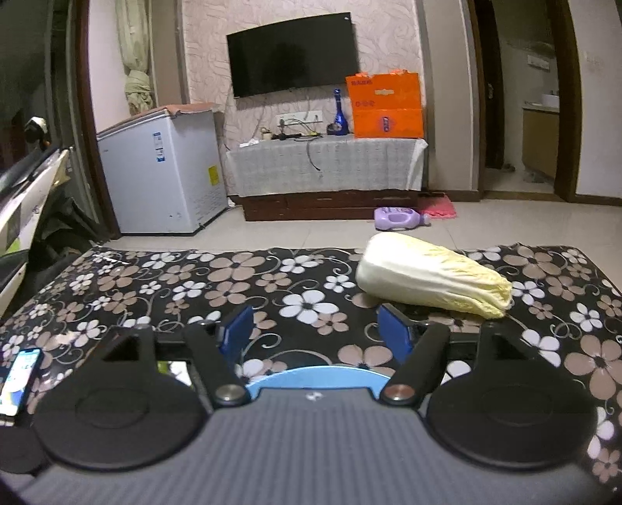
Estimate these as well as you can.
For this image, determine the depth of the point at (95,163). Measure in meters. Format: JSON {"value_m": 1.707}
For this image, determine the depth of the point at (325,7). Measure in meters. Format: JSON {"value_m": 1.550}
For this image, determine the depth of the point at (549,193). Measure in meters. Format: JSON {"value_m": 1.991}
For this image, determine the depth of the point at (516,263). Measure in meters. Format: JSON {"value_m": 0.399}
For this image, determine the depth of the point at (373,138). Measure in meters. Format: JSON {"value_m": 1.584}
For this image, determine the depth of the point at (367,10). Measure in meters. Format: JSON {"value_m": 1.524}
